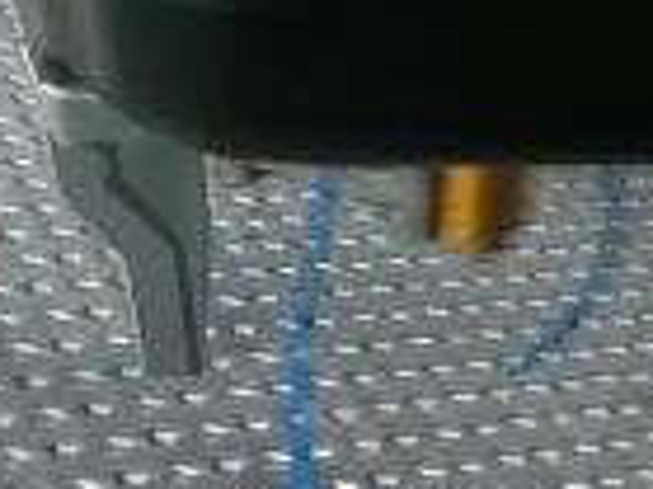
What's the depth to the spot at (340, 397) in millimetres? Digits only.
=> 427
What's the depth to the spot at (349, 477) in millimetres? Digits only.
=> 398
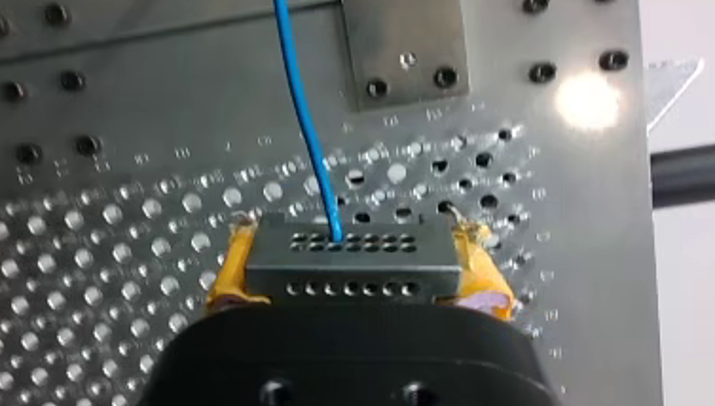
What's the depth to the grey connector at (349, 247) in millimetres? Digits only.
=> 125
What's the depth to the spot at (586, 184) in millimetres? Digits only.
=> 261
